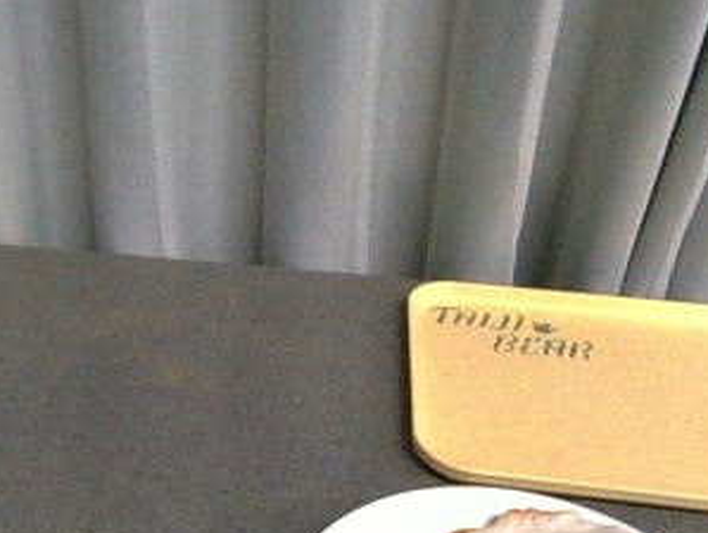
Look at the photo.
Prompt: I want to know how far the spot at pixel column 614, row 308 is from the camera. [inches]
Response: Around 27.7 in.

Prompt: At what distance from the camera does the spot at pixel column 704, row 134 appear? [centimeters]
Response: Around 67.2 cm.

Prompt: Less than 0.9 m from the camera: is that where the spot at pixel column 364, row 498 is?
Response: Yes.

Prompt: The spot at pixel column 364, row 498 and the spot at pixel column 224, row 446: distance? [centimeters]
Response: Around 8.6 cm.

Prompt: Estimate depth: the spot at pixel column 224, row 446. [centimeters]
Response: Around 52.0 cm.

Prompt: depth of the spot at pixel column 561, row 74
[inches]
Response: Around 27.1 in.

